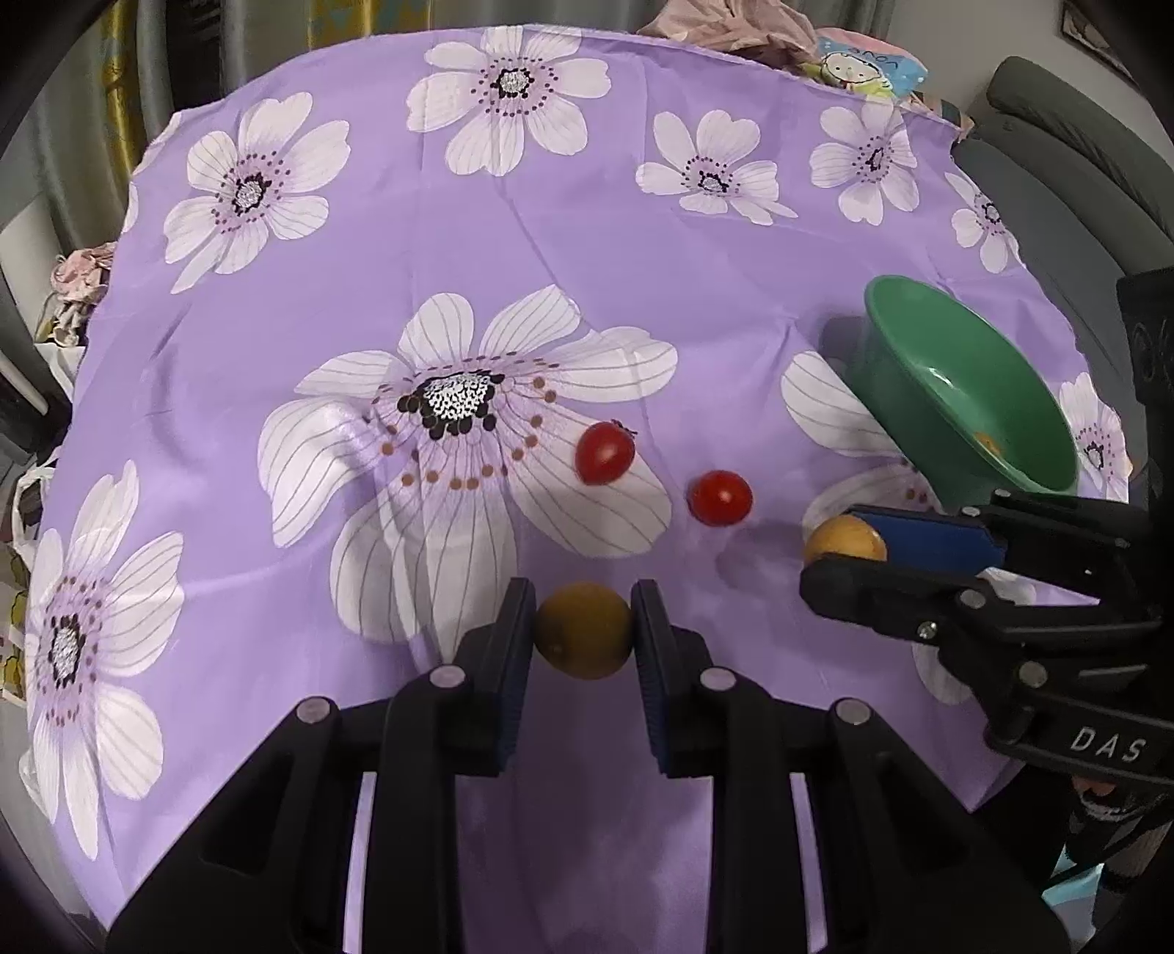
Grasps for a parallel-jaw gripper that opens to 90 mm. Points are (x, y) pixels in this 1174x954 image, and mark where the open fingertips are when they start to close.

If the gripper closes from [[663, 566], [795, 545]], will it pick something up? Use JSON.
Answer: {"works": false, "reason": "misses"}

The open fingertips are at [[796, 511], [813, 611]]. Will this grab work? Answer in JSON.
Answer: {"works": false, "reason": "misses"}

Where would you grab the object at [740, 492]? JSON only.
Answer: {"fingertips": [[715, 462], [718, 556]]}

